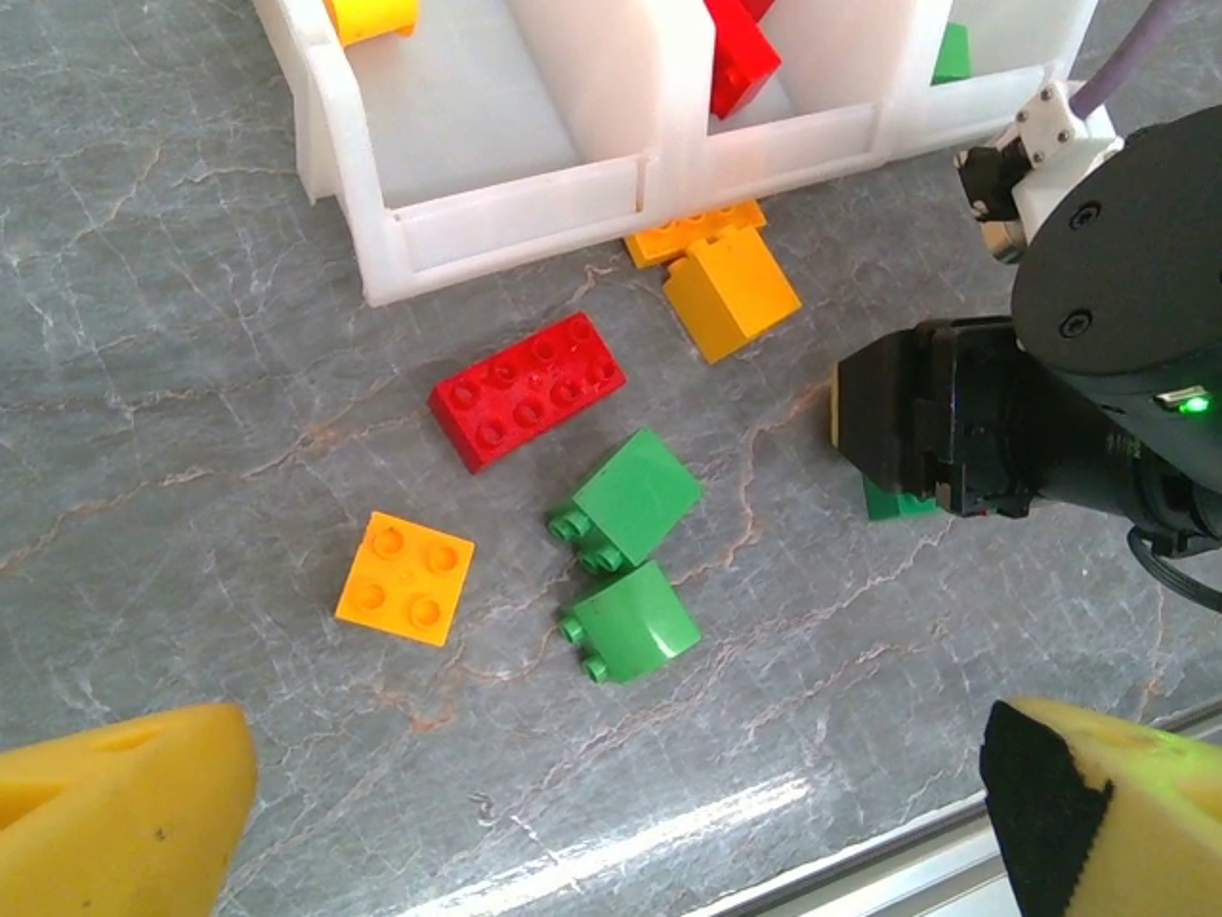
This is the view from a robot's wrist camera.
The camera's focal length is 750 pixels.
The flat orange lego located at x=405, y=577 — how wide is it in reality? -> 1.3 inches
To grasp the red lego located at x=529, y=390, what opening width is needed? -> 1.3 inches
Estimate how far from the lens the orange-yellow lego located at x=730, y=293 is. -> 11.3 inches
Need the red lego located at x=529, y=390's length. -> 2.6 inches
